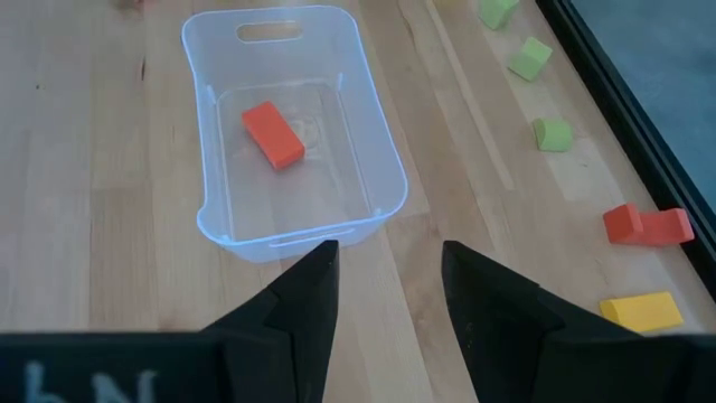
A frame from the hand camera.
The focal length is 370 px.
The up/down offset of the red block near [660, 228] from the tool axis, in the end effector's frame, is 9 cm down.
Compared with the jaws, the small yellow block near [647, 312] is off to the right.
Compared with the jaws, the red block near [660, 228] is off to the right.
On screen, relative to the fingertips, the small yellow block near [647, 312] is lower.
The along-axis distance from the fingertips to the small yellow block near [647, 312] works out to 16 cm.
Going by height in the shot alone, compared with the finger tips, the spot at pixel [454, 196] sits higher.
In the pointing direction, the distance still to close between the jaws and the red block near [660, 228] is 21 cm.
